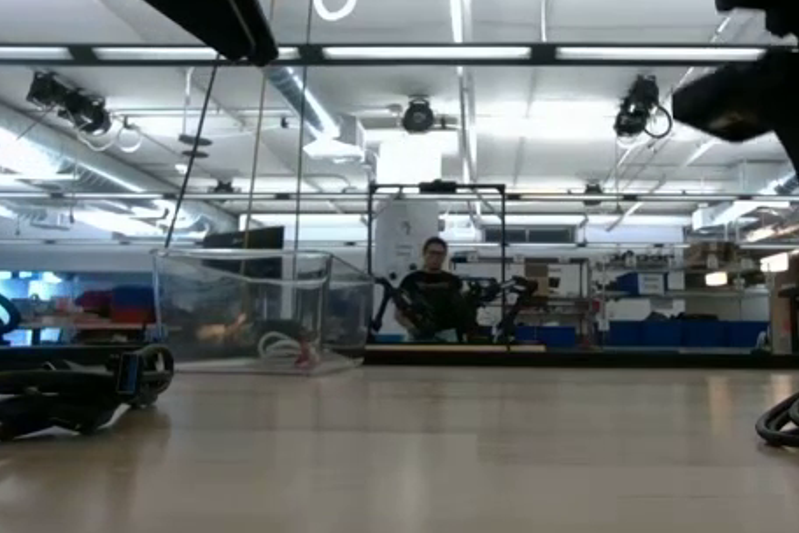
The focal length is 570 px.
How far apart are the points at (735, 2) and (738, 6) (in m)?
0.005
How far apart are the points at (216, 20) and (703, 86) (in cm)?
22.3
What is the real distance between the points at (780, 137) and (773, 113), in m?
0.012
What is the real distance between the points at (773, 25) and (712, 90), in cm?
3.7
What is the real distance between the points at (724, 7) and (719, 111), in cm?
8.5
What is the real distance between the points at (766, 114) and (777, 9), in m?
0.044
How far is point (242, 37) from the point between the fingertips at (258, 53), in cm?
2.4
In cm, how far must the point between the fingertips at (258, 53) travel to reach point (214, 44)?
2.6
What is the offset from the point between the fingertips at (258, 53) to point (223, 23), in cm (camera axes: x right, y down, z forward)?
-0.2, 0.0, -2.7
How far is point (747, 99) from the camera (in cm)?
26.4
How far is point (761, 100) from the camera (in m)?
0.260
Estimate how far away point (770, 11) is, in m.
0.251
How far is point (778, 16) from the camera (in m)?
0.253
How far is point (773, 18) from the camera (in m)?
0.255
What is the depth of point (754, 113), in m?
0.266
